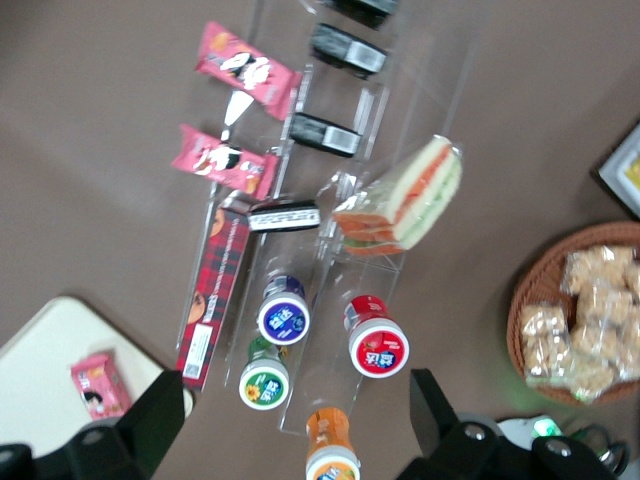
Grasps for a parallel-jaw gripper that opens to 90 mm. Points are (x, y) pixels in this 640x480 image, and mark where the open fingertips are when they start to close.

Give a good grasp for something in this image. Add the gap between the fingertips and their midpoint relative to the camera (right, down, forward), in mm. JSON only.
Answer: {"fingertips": [[337, 78], [354, 32]], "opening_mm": 48, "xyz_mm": [22, -194, 402]}

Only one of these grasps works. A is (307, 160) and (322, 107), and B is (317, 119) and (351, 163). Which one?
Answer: A

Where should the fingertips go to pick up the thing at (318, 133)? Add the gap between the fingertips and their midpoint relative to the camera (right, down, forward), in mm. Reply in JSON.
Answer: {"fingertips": [[315, 159], [329, 113]], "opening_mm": 52, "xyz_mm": [-2, -114, 420]}

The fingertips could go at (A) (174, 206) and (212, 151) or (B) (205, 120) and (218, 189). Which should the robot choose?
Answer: B

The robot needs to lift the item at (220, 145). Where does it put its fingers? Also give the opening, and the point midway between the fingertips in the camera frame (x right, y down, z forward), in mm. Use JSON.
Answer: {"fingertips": [[219, 188], [234, 135]], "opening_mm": 70, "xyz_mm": [-125, -100, 494]}

